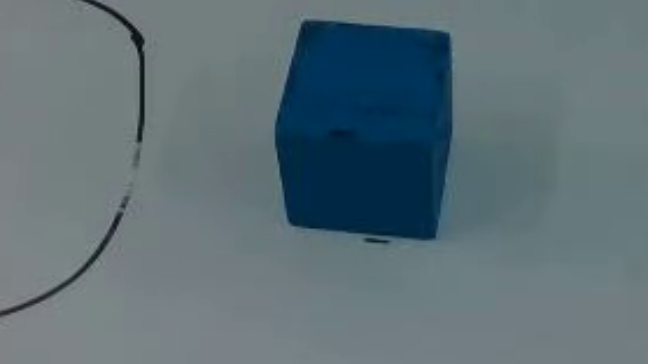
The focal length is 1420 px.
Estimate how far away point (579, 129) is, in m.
0.494
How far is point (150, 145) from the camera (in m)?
0.496
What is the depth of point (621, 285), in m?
0.451
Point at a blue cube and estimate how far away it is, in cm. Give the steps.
Pixel: (367, 99)
Edge pixels: (355, 231), (372, 26)
Apparent size = √((372 − 355)² + (231 − 26)²) = 206 px
Real size ≈ 6.7 cm
Depth = focal length × real size / apparent size = 1420 × 6.7 / 206 = 46.2 cm
